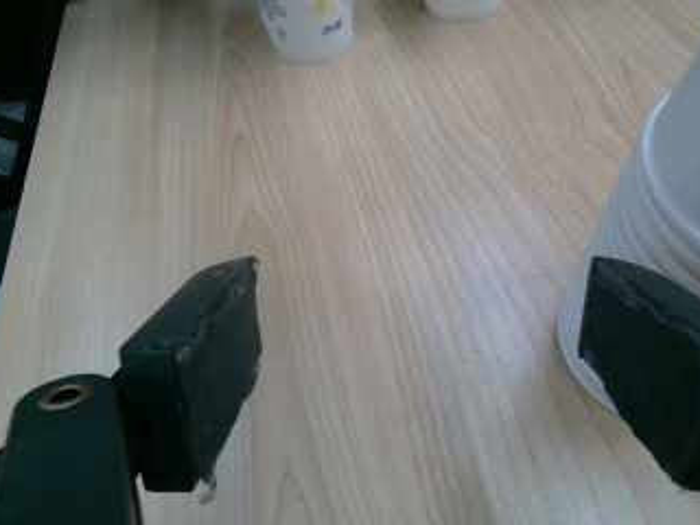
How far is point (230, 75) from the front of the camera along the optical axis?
30.8cm

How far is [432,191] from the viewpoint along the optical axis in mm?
232

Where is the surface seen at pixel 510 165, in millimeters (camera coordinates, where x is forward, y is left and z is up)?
(234, -81, 49)

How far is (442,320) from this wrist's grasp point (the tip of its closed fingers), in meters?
0.09

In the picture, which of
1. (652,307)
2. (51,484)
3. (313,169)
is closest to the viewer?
(51,484)

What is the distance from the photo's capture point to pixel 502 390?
0.575ft

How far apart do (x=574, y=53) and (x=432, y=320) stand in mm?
194

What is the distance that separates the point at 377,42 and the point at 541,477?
0.873 feet

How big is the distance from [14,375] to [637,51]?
36.1 cm

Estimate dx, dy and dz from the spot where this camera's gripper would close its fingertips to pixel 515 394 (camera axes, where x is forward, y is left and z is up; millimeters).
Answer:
(62, -45, -43)

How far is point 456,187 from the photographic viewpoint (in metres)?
0.23

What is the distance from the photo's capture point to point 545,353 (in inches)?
7.09

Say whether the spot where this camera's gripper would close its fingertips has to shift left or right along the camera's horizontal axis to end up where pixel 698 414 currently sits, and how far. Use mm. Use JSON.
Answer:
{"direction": "right", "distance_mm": 33}

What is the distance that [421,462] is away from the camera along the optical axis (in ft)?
0.55

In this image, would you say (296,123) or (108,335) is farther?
(296,123)

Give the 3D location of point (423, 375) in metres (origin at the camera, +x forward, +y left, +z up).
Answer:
(0.183, -0.029, -0.044)

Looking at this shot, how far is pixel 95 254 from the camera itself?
0.24 metres

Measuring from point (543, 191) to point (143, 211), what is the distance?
0.666ft

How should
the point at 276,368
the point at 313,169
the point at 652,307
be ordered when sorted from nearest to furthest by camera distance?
the point at 652,307, the point at 276,368, the point at 313,169

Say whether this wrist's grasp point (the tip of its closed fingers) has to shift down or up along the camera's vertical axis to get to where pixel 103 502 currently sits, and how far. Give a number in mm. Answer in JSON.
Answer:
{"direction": "down", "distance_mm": 18}

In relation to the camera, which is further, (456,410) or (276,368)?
(276,368)

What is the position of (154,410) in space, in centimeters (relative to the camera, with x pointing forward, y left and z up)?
(6.8, 2.7, -2.0)

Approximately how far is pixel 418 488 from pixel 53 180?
256 mm

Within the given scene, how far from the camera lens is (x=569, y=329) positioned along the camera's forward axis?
17.0 cm

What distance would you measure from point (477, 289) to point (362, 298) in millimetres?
50

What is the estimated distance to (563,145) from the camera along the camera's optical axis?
0.24 meters

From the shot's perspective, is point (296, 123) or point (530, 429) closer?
point (530, 429)
